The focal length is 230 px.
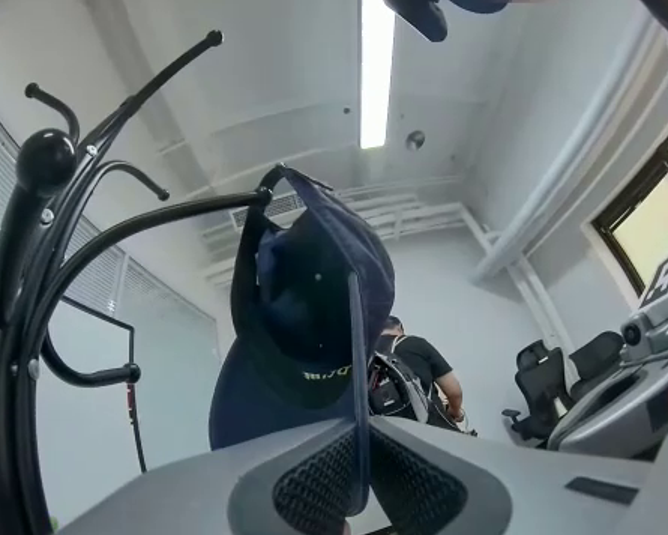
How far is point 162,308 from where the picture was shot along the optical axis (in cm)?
138.9

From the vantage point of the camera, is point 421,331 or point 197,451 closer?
point 197,451

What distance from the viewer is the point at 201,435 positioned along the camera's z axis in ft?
3.883

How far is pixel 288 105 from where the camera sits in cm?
171.9

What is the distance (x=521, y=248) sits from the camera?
185.0 cm

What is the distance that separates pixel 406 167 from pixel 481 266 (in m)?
1.358

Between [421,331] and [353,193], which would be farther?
[353,193]

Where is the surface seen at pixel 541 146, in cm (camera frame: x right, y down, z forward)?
(172.2, -114.6, 142.2)

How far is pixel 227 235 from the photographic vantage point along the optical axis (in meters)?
2.384

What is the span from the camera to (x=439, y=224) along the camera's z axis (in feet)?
7.838

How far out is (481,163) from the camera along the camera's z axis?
2214mm

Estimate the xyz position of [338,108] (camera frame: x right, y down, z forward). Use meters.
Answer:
(0.007, -1.367, 1.812)

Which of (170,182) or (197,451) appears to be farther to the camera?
(170,182)

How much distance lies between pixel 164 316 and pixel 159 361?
0.327 metres

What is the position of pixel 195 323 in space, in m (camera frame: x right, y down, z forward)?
(-1.151, 0.427, 1.720)

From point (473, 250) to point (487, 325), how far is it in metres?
0.962

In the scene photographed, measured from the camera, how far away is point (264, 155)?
200.3 cm

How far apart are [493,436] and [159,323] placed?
286.3 cm

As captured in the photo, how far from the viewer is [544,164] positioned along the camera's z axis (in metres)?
1.442

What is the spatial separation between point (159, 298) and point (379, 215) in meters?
2.015

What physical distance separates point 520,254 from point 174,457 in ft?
10.837
